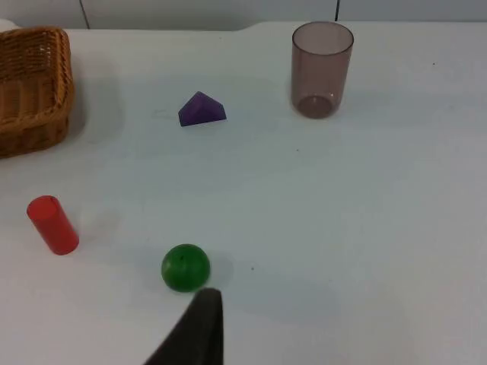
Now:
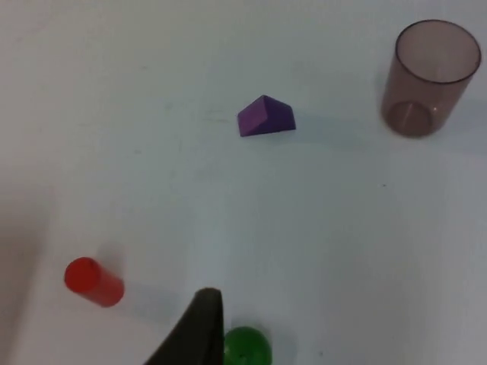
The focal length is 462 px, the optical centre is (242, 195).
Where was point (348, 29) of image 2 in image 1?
[264, 55]
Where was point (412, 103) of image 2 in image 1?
[310, 80]
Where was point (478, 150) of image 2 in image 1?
[369, 123]
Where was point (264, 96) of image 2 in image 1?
[198, 92]
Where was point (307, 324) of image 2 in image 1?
[241, 250]
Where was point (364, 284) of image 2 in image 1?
[287, 218]
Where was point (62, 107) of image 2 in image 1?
hidden
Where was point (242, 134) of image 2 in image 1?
[182, 124]
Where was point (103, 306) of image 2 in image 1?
[57, 253]
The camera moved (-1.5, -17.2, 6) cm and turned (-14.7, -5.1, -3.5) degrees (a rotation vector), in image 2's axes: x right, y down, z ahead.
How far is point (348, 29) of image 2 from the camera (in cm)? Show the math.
Same point in image 1: (264, 55)
Lens distortion: small
Corrected for the turn = (264, 55) rotated by (14.7, 5.1, 3.5) degrees = (325, -88)
Shift in y = -88 − 29 = -117 px
Pixels from centre = -88 − 195 = -283 px
Depth = (focal length × move down − pixels from centre × move ahead) ÷ shift = (462 × (-17.2) − (-283) × 6) ÷ (-117) = (-7946.4 − (-1698)) ÷ (-117) = -6248.4 ÷ (-117) = 53.4 cm
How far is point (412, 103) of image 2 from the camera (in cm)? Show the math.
Same point in image 1: (310, 80)
Lens distortion: small
Corrected for the turn = (310, 80) rotated by (14.7, 5.1, 3.5) degrees = (374, -55)
Shift in y = -55 − 103 = -158 px
Pixels from centre = -55 − 195 = -250 px
Depth = (focal length × move down − pixels from centre × move ahead) ÷ shift = (462 × (-17.2) − (-250) × 6) ÷ (-158) = (-7946.4 − (-1500)) ÷ (-158) = -6446.4 ÷ (-158) = 40.8 cm
